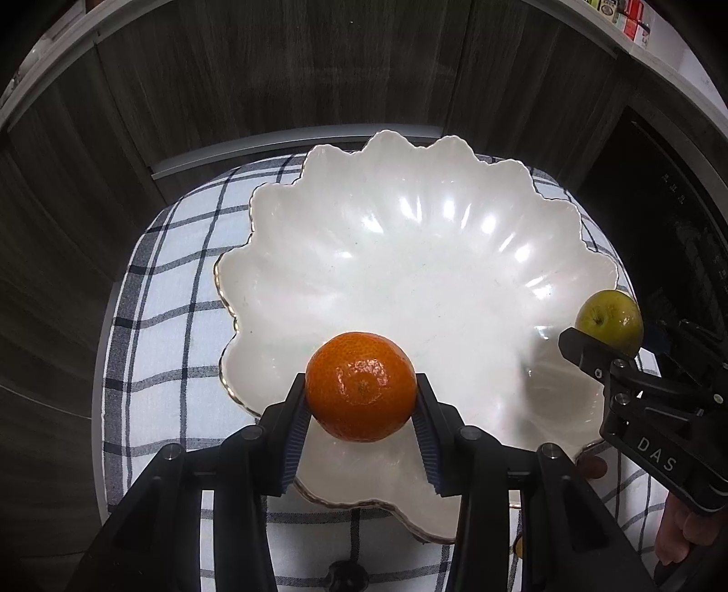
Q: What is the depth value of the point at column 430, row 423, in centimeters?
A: 8.0
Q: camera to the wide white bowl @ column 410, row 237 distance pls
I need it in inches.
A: 9.1
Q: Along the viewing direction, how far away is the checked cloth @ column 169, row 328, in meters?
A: 0.191
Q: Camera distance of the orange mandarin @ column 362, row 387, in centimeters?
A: 9.3
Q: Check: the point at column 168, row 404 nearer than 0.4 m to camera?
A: Yes.
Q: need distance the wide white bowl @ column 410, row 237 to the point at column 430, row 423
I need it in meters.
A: 0.182
